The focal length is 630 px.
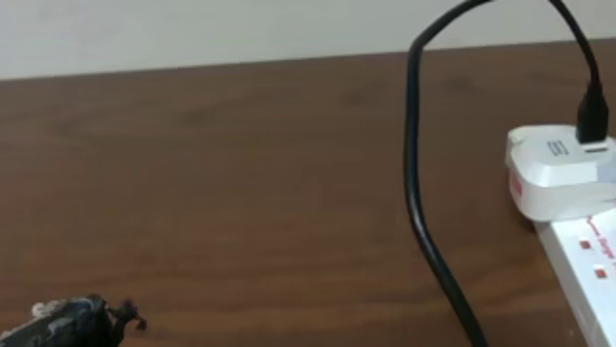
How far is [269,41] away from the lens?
617 mm

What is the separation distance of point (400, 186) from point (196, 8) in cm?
29.2

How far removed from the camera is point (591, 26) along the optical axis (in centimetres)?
58.3

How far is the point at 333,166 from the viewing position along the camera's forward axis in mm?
461

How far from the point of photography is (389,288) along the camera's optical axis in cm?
34.9

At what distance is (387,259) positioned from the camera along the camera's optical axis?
1.211 ft

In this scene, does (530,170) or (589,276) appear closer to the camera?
(589,276)

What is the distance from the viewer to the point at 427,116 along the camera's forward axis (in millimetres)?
503

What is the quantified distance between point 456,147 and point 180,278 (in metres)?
0.21

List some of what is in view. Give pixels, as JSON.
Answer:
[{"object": "cable", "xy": [454, 293]}]

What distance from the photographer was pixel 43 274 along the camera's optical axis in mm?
404

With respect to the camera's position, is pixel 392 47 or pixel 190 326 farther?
pixel 392 47

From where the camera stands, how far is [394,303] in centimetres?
33.9

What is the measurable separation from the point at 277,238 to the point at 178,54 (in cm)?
29.7

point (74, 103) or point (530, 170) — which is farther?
point (74, 103)

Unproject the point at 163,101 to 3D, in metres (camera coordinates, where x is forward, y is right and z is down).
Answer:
(0.585, -0.125, -0.066)

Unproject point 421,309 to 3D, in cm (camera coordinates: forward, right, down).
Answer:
(33.3, 6.1, 7.2)
